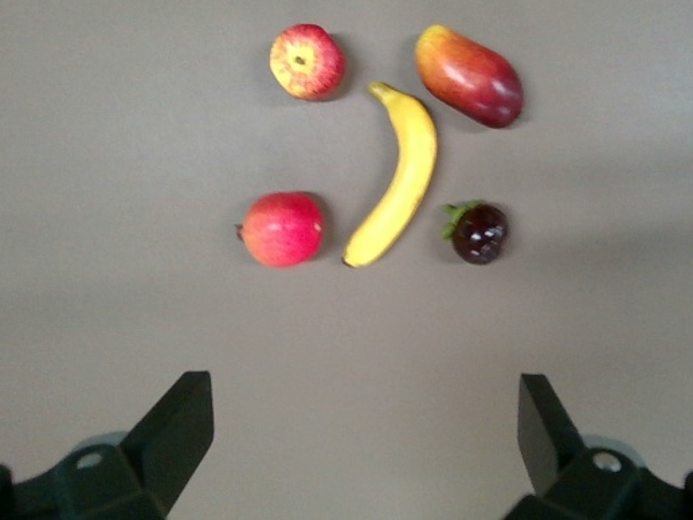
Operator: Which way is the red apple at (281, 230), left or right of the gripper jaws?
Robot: left
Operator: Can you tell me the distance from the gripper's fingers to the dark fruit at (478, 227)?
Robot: 13.9 in
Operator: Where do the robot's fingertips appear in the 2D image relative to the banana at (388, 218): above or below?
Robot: below
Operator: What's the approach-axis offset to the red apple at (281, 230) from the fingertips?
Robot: 13.4 in
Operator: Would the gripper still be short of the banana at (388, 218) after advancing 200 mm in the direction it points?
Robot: yes
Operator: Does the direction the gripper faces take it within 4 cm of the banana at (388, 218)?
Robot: yes
